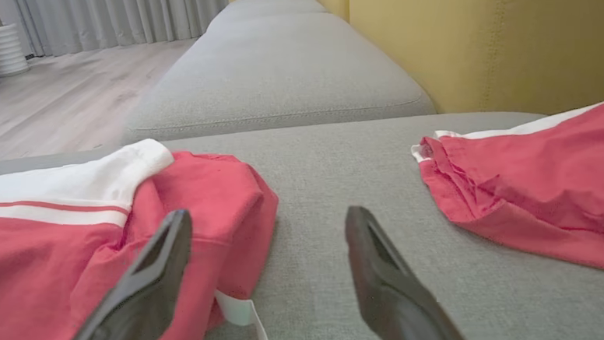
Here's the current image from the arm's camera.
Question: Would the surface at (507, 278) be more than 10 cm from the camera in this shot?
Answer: yep

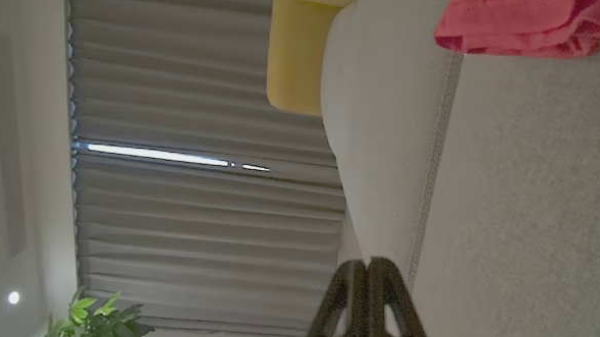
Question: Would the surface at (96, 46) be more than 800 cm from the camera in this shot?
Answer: nope

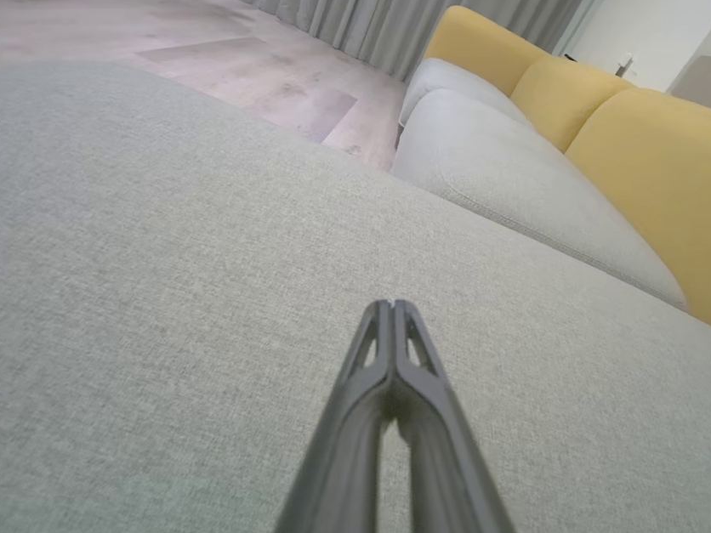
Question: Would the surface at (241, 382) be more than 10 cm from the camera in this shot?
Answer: yep

